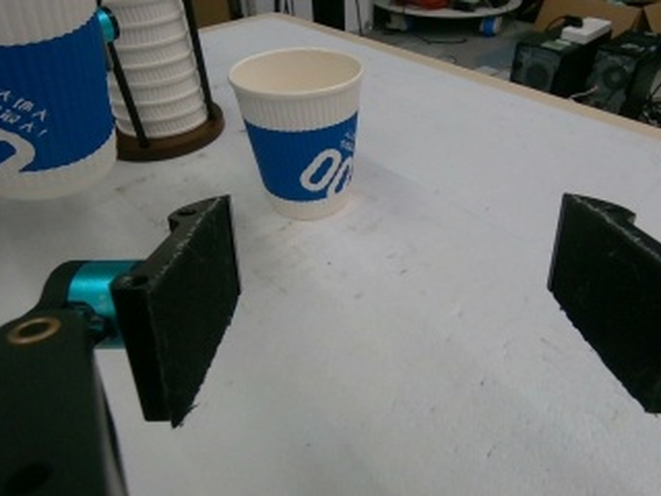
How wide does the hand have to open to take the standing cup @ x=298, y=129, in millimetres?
66 mm wide.

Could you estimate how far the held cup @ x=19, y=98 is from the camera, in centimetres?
The depth is 15.1 cm.

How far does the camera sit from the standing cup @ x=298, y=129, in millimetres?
Roughly 253 mm.

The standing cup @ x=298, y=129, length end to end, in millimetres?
109 mm.

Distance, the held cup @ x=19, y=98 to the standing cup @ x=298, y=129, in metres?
Straight line: 0.132 m.

